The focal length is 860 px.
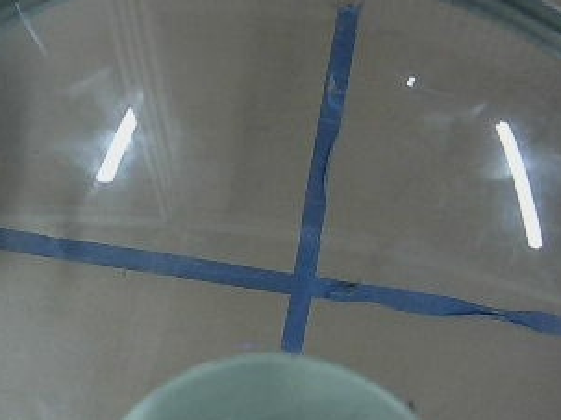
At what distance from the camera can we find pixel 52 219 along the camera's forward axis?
0.382 meters

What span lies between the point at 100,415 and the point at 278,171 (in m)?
0.140

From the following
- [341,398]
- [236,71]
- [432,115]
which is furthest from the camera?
[236,71]

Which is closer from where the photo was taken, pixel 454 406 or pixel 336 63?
pixel 336 63

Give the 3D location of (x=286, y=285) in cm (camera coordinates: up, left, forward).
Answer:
(-3.5, -0.2, 40.1)

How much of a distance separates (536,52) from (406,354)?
0.768 feet

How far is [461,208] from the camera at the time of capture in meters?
0.376

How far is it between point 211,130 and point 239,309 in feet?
0.286

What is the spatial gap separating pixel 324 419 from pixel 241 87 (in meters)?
0.236

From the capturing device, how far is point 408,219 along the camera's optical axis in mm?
393

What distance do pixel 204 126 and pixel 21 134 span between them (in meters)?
0.077

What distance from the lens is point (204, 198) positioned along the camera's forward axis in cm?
38.5

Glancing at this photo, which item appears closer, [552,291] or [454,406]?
[552,291]

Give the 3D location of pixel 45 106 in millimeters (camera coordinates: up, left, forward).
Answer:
(42, 95, 342)

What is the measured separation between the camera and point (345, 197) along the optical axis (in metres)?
0.396

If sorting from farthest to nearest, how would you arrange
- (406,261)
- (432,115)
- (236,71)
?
(406,261) → (236,71) → (432,115)

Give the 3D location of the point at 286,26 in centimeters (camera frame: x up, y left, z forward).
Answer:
(7.7, -0.2, 36.6)

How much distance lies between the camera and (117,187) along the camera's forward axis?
1.215 feet

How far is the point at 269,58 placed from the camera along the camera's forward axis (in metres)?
0.369

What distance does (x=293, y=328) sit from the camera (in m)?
0.404

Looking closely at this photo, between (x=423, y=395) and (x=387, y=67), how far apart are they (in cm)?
15.5

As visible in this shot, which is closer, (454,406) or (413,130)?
(413,130)

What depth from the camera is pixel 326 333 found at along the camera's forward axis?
0.405m
